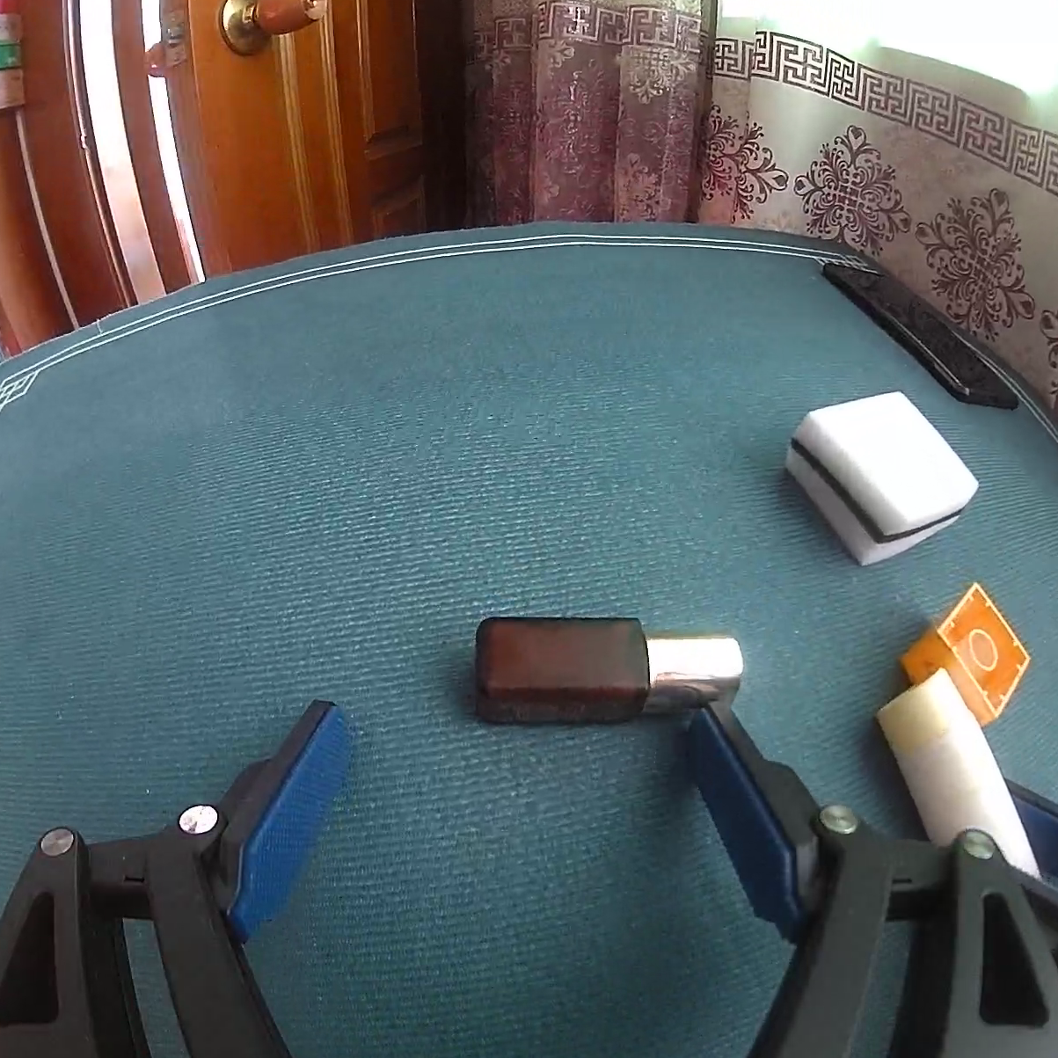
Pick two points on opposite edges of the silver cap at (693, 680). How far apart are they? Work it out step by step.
True size ≈ 1.6 cm
Edges: (692, 707), (695, 635)
Apparent size = √((695 − 692)² + (707 − 635)²) = 72 px
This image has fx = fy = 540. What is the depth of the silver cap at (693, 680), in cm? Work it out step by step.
Depth = focal length × true size ÷ apparent size = 540 × 1.6 ÷ 72 = 12.0 cm
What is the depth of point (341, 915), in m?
0.093
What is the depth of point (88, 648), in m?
0.127
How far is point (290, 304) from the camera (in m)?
0.249
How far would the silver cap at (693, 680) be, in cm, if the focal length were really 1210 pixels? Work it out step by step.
Depth = focal length × true size ÷ apparent size = 1210 × 1.6 ÷ 72 = 26.9 cm
